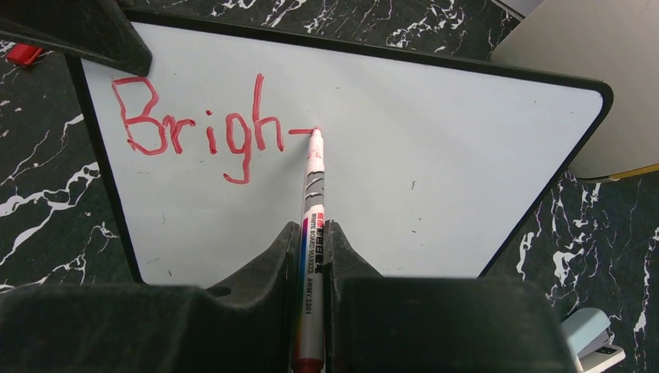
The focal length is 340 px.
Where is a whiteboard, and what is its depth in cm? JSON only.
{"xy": [451, 140], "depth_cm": 20.6}
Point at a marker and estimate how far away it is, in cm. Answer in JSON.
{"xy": [309, 333], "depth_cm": 10.4}
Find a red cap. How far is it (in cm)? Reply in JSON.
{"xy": [23, 54], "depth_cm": 29.4}
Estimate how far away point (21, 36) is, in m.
0.126
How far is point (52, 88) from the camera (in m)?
0.301
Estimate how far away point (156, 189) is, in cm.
20.5
